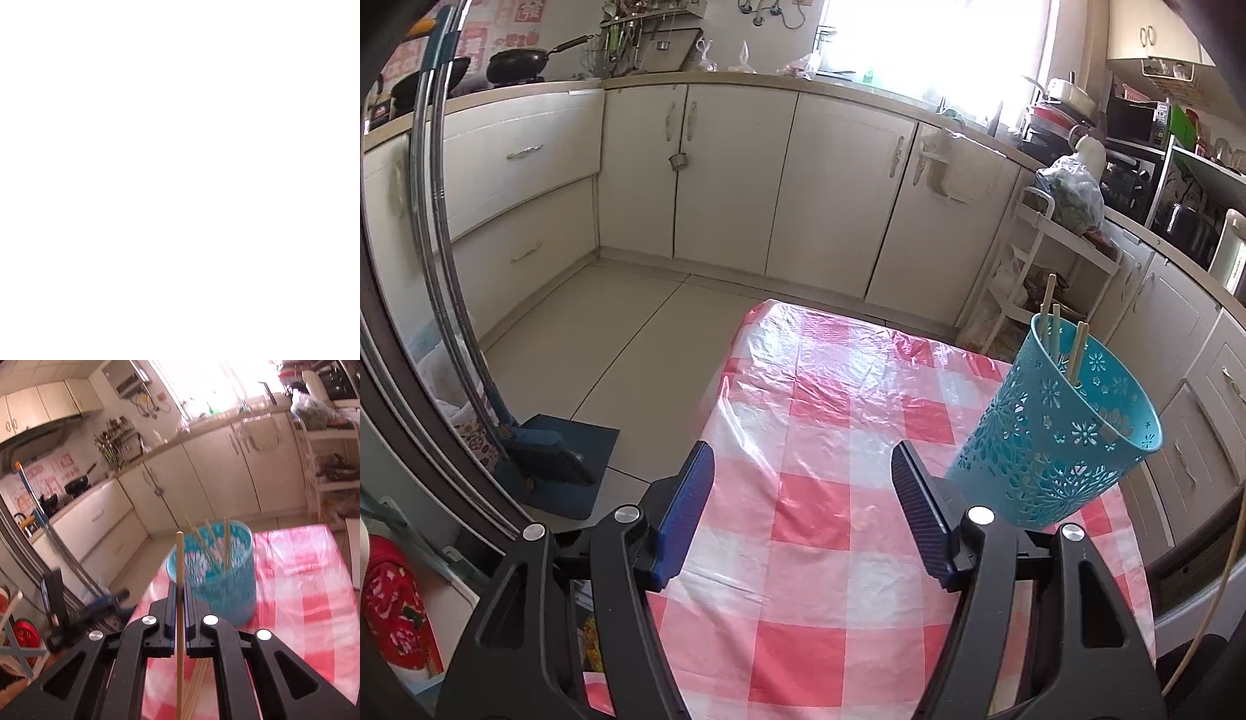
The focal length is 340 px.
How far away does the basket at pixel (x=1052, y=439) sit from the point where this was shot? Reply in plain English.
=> The depth of the basket at pixel (x=1052, y=439) is 145 mm.
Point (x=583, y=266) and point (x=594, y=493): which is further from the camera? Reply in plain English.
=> Depth comparison of point (x=583, y=266) and point (x=594, y=493): the farther is point (x=583, y=266).
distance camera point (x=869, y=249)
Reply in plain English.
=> Point (x=869, y=249) is at a depth of 1091 mm.
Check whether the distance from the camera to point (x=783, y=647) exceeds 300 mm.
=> no
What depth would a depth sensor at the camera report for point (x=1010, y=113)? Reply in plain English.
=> Seen from the camera, point (x=1010, y=113) lies at a depth of 1064 mm.
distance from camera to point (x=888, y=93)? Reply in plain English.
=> The estimated depth of point (x=888, y=93) from the camera is 1155 mm.
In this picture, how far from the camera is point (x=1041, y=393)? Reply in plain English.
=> Point (x=1041, y=393) has a depth from the camera of 152 mm.
